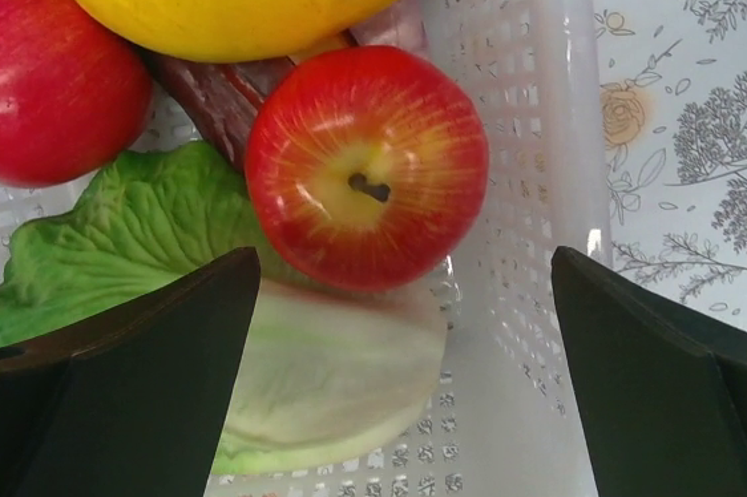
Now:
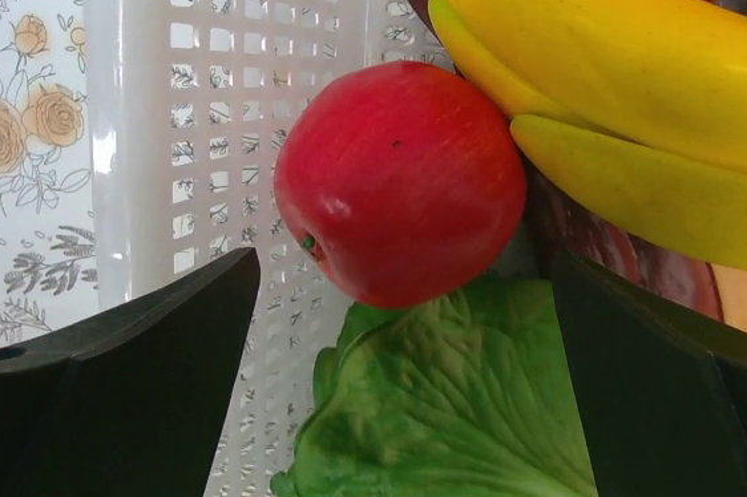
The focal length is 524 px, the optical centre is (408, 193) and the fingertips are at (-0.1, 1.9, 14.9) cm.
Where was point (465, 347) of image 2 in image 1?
[113, 202]
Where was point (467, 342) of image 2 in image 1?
[114, 198]
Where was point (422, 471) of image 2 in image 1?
[68, 300]
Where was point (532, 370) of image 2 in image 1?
[169, 204]
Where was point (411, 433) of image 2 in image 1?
[62, 277]
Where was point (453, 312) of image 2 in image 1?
[109, 182]
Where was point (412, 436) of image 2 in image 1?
[63, 278]
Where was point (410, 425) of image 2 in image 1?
[61, 271]
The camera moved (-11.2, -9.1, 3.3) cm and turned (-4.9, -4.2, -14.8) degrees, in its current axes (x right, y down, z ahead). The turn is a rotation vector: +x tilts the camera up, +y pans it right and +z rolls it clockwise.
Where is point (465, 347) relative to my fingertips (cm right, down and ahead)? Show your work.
Same point in image 1: (113, 202)
Lens distortion: small
Corrected for the turn = (113, 202) rotated by (4.9, 4.2, 14.8) degrees = (172, 89)
Disparity in x = 172 - 465 = -293 px
Pixels from centre = 172 - 408 = -236 px
Depth = (focal length * move right - pixels from centre * move ahead) / disparity = (524 * (-11.2) - (-236) * 3.3) / (-293) = (-5868.8 - (-778.8)) / (-293) = -5090 / (-293) = 17.4 cm
Right of the camera = (x - centre x) * depth / focal length = (465 - 408) * 17.4 / 524 = 1.9 cm
Down from the camera = (y - centre y) * depth / focal length = (347 - 193) * 17.4 / 524 = 5.1 cm
From the fingertips = (right, down, depth) - fingertips = (1.9, 5.1, 17.4) - (-0.1, 1.9, 14.9) = (2.0, 3.2, 2.5) cm
Between the fingers? no
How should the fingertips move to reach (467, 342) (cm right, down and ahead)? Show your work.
Same point in image 1: (114, 198)
Lens distortion: small
Corrected for the turn = (114, 198) rotated by (4.9, 4.2, 14.8) degrees = (174, 86)
Disparity in x = 174 - 467 = -293 px
Pixels from centre = 174 - 408 = -234 px
Depth = (focal length * move right - pixels from centre * move ahead) / disparity = (524 * (-11.2) - (-234) * 3.3) / (-293) = (-5868.8 - (-772.2)) / (-293) = -5096.6 / (-293) = 17.4 cm
Right of the camera = (x - centre x) * depth / focal length = (467 - 408) * 17.4 / 524 = 2.0 cm
Down from the camera = (y - centre y) * depth / focal length = (342 - 193) * 17.4 / 524 = 4.9 cm
From the fingertips = (right, down, depth) - fingertips = (2.0, 4.9, 17.4) - (-0.1, 1.9, 14.9) = (2.1, 3.0, 2.5) cm
Between the fingers? no
